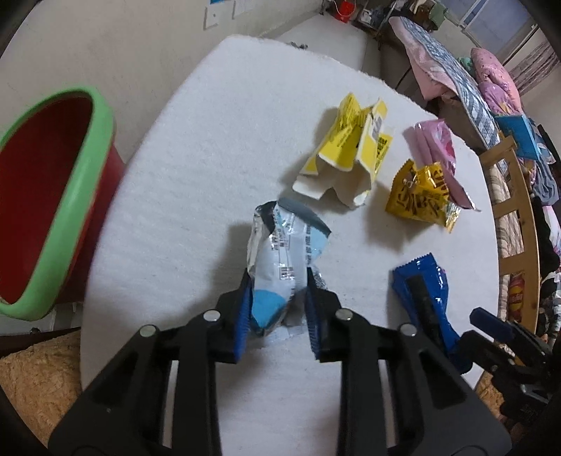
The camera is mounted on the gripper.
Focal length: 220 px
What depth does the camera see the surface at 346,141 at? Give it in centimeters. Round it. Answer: 15 centimeters
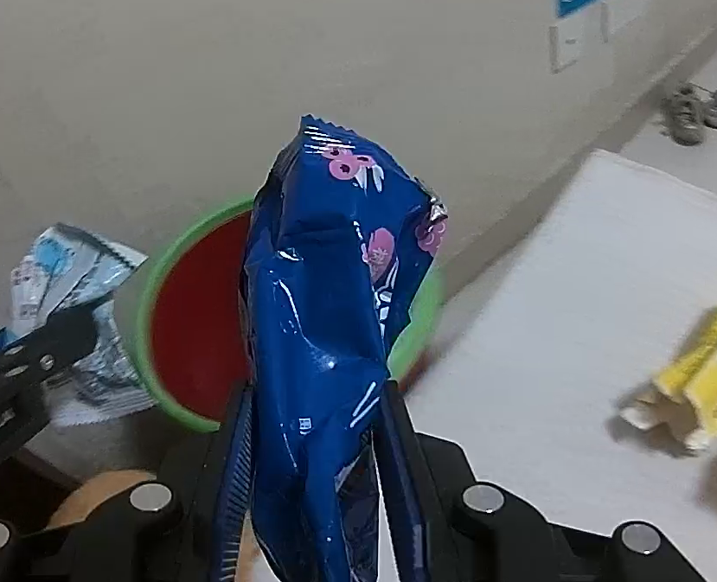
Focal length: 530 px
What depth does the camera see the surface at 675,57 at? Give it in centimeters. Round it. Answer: 110 centimeters
